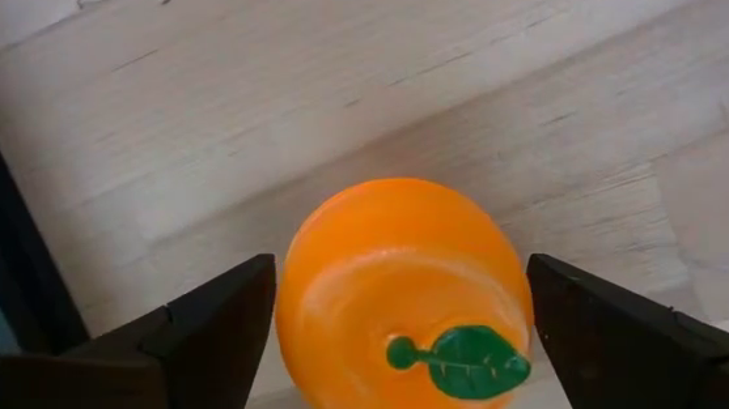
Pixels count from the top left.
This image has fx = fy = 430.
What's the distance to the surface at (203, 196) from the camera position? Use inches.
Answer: around 4 inches
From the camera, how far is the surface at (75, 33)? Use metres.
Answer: around 0.09 metres
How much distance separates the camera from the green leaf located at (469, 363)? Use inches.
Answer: around 3 inches
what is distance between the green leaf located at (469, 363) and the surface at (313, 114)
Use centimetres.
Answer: around 6 centimetres
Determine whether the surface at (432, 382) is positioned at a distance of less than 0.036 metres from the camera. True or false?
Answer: false
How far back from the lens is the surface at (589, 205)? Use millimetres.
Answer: around 96 millimetres
